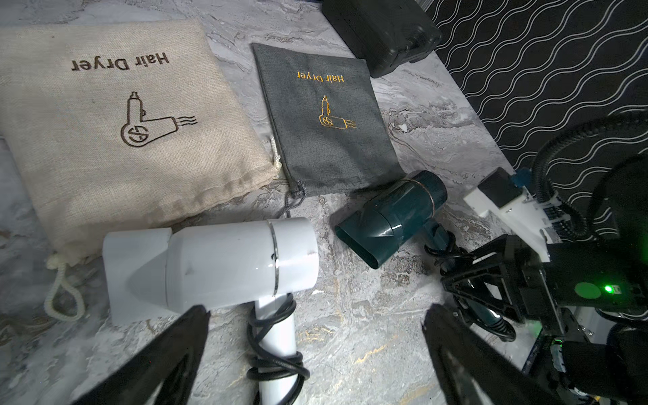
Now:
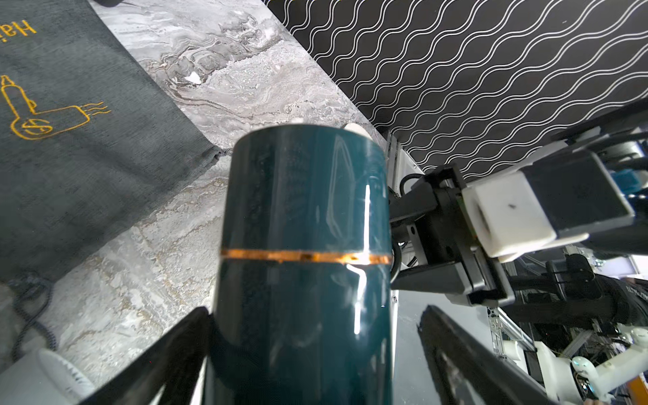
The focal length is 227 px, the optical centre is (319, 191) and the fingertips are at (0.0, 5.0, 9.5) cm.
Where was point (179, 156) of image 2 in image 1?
[381, 168]
